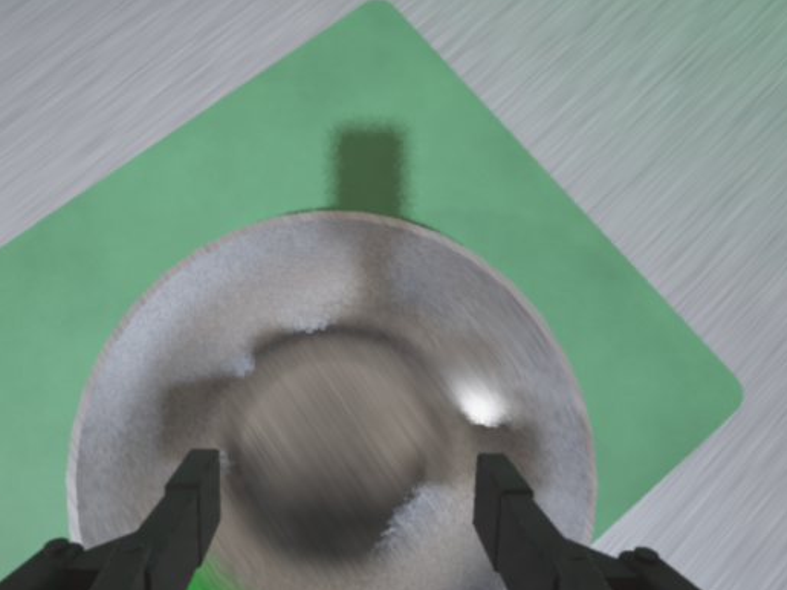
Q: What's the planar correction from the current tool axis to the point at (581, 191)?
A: Right 107 millimetres, up 98 millimetres.
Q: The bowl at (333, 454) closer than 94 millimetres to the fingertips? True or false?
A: True.
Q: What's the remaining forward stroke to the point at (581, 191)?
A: 92 millimetres.
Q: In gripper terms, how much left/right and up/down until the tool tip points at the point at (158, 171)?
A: Left 83 millimetres, up 106 millimetres.
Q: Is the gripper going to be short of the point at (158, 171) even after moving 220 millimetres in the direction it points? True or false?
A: False.
